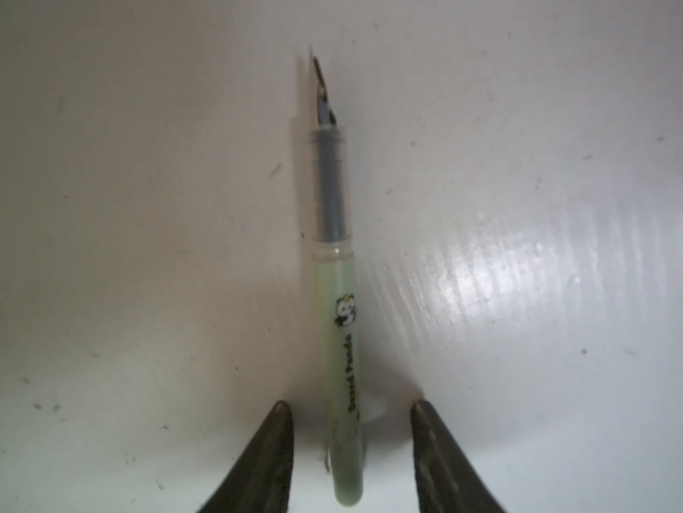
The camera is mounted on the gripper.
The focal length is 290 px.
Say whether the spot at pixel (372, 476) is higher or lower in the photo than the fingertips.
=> Lower.
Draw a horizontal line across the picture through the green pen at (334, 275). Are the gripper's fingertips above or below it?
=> Below.
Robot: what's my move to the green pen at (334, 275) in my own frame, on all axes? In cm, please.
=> Left 0.5 cm; up 4.7 cm; forward 0.8 cm.
